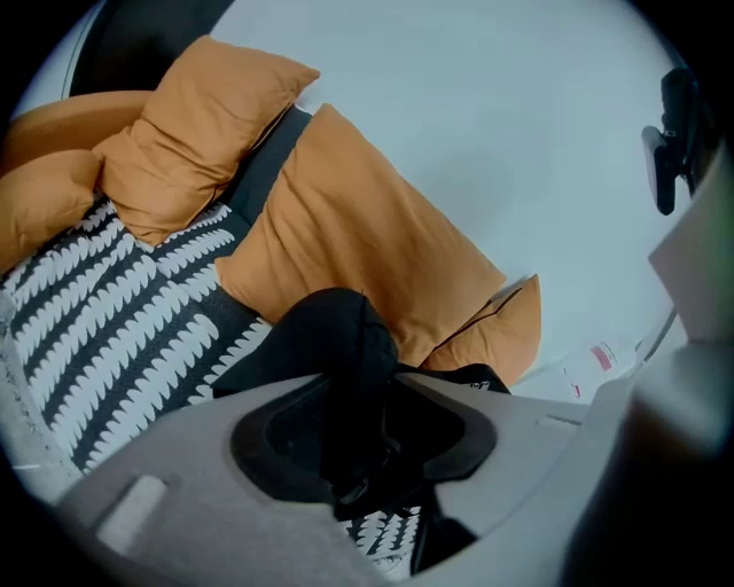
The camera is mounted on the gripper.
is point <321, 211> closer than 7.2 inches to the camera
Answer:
No
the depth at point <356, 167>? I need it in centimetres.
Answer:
Approximately 22.3 centimetres
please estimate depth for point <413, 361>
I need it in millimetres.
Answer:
Approximately 393 millimetres
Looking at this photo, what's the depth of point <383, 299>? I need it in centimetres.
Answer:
Approximately 29.3 centimetres
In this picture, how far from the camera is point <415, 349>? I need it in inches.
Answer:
Approximately 14.7 inches
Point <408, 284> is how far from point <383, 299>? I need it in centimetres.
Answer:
Approximately 4.9 centimetres
